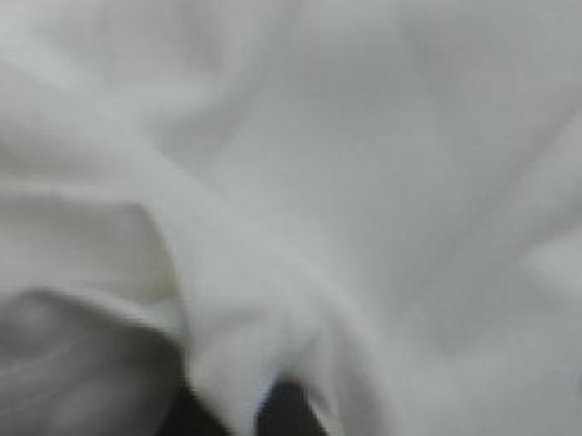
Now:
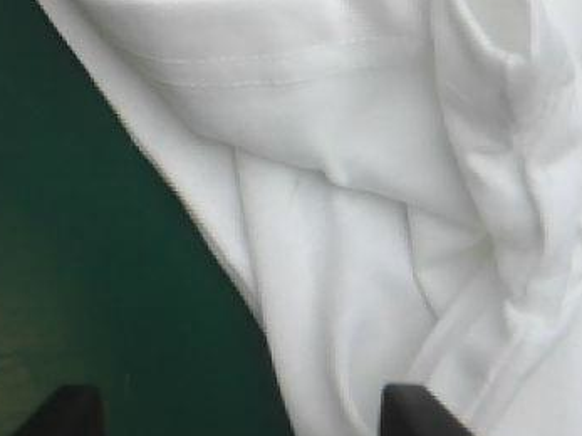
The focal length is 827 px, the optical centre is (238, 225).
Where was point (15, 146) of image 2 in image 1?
out of view
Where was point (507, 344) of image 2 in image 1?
out of view
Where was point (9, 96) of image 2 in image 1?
out of view
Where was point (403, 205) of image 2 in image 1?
out of view
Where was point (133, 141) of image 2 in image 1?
out of view
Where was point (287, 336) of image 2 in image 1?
out of view
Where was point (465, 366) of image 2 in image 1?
out of view
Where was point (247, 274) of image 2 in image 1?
out of view
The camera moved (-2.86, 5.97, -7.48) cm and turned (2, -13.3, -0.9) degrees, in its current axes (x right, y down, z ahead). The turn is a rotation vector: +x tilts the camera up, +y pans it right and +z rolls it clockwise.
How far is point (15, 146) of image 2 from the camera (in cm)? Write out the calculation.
Match in image 1: out of view, so can't triangulate
Estimated depth ~ 21.0 cm
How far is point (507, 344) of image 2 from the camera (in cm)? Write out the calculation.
Match in image 1: out of view, so can't triangulate
Estimated depth ~ 17.0 cm
